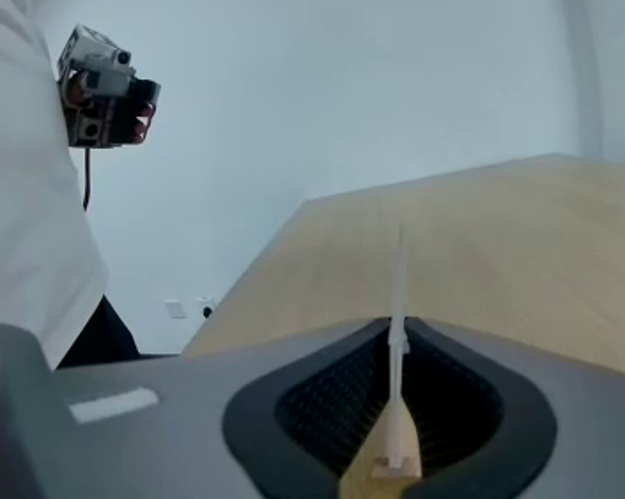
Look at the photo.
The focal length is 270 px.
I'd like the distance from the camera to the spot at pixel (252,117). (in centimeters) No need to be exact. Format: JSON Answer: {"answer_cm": 91}
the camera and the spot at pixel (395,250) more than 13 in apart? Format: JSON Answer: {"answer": true}
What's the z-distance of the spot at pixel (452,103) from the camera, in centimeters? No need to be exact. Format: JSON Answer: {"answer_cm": 74}
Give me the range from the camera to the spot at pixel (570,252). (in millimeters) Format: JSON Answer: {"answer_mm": 250}
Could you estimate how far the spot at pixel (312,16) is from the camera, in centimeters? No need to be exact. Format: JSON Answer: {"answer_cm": 72}
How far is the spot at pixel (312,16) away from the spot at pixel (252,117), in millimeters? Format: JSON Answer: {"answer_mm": 415}
